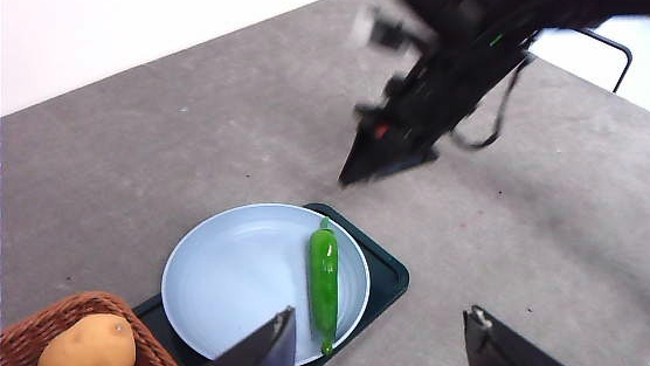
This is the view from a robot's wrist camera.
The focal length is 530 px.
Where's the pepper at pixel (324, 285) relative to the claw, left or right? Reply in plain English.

In this image, the pepper at pixel (324, 285) sits on the gripper's left.

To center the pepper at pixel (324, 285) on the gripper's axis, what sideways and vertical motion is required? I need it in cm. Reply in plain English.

Aligning the claw with the pepper at pixel (324, 285) in the end effector's frame takes 6.0 centimetres left and 18.1 centimetres down.

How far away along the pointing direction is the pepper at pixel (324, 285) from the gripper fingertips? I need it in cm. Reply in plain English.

The approach-axis offset between the TCP and the pepper at pixel (324, 285) is 37.4 centimetres.

